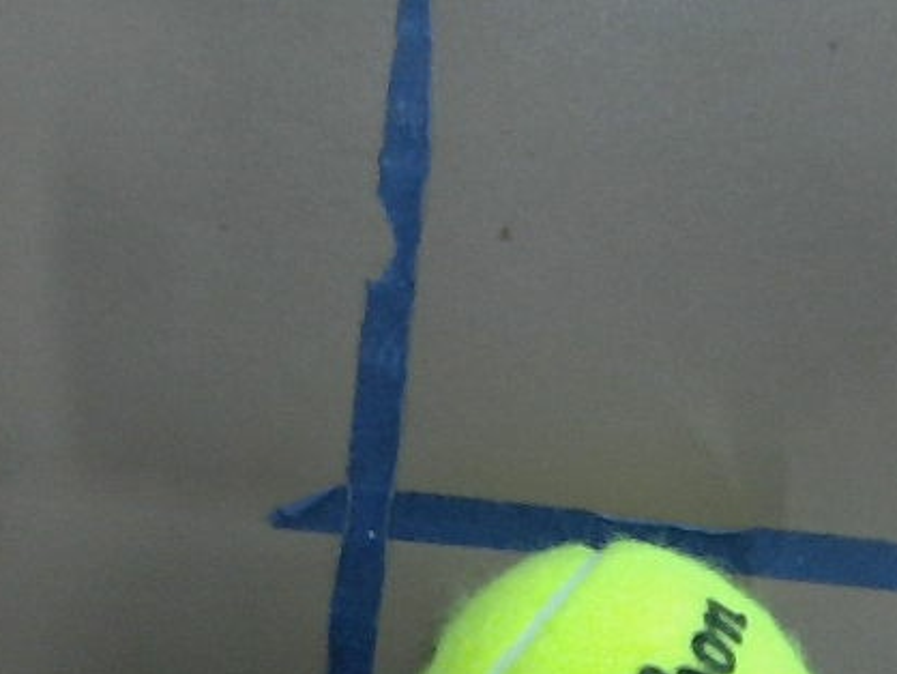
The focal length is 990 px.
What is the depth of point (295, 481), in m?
0.198
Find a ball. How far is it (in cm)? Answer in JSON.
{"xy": [616, 657], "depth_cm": 14.3}
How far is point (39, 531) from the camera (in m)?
0.197
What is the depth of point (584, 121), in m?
0.197
